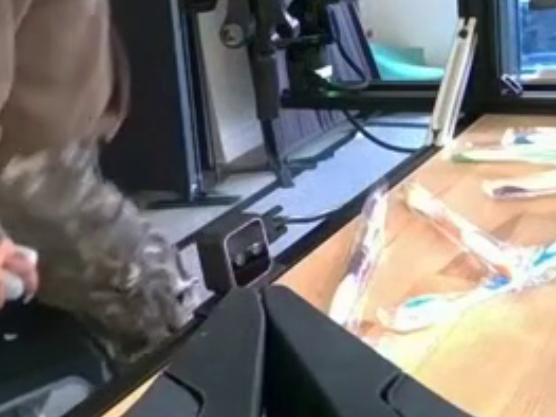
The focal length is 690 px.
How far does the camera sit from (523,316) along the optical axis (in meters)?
0.42

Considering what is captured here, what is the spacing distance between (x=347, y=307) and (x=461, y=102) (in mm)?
403

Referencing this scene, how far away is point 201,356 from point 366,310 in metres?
0.37

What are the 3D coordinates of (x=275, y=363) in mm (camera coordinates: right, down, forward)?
(-1, 19, 86)

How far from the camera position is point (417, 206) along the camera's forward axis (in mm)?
575

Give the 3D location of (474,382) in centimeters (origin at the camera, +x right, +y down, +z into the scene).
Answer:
(10.1, 9.0, 37.3)

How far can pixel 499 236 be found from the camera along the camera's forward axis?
0.52m

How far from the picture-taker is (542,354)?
38.5 cm

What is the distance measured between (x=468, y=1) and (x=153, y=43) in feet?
5.63

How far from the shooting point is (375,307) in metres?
0.45

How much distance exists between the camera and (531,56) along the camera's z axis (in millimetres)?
809

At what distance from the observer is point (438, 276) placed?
0.47m

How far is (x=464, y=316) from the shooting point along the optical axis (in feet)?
1.41

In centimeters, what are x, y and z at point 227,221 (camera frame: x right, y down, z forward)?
(-3.7, 0.9, 49.1)

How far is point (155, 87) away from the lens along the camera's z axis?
2.39 metres

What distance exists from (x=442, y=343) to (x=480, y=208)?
0.604 ft
